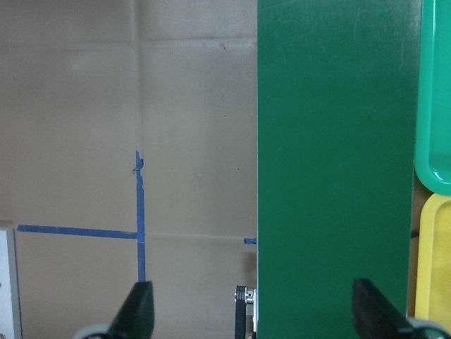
- Aim at the yellow tray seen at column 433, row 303 image vertical direction: down
- the yellow tray left/right from fingers: 23 cm to the right
